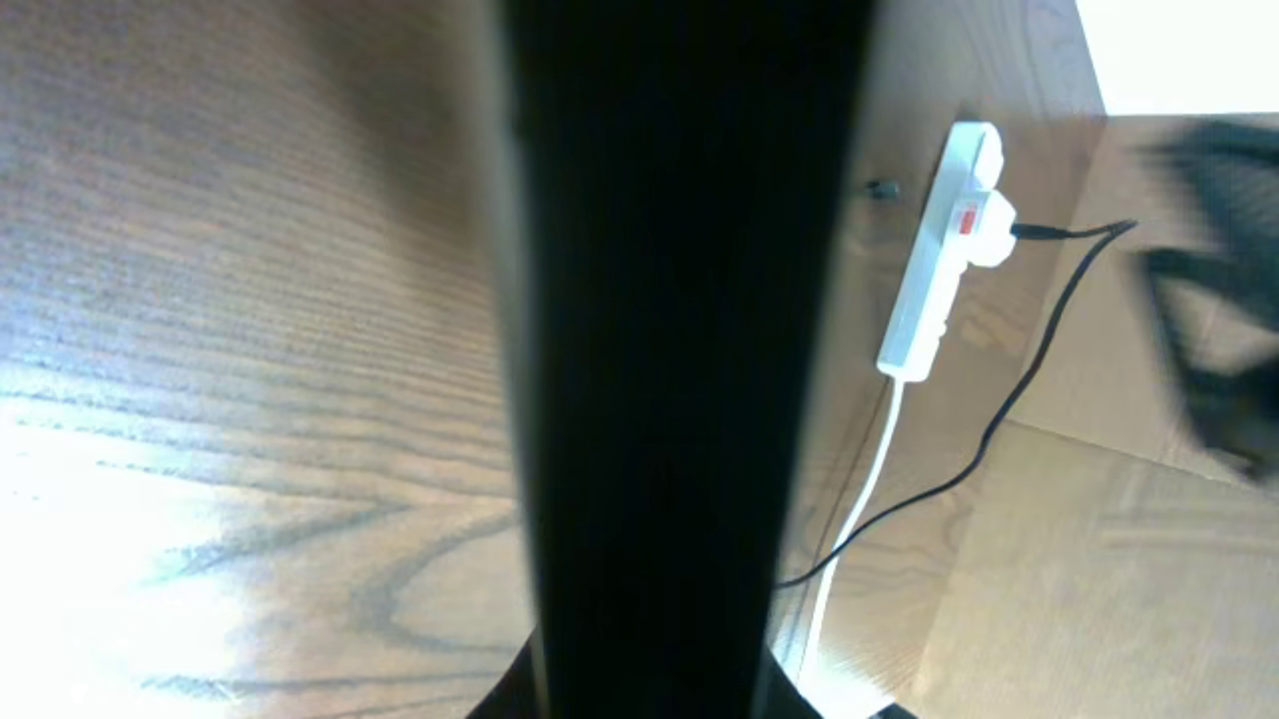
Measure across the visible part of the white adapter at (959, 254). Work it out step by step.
Actual size ≈ 20.0 cm
Opposite edges: (920, 380), (998, 132)
Apparent size = √((998 − 920)² + (380 − 132)²) = 260 px
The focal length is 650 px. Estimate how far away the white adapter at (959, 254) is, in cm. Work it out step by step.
Distance = focal length × actual size ÷ apparent size = 650 × 20.0 ÷ 260 = 50.0 cm
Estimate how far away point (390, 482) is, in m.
0.24
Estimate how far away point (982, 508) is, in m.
0.85
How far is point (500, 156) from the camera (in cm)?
24.1
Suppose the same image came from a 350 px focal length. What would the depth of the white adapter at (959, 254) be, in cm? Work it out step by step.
Distance = focal length × actual size ÷ apparent size = 350 × 20.0 ÷ 260 = 26.9 cm
